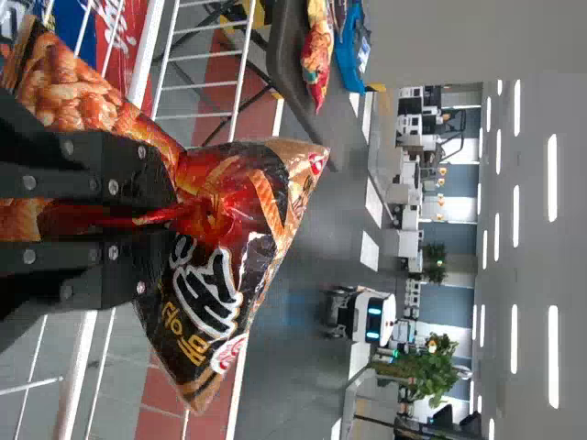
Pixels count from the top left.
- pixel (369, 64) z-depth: 6.7 ft
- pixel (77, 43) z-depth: 0.9 ft
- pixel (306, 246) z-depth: 11.3 ft
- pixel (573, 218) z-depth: 12.8 ft
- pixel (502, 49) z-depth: 5.8 ft
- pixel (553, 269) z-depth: 14.0 ft
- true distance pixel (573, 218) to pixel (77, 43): 15.8 ft
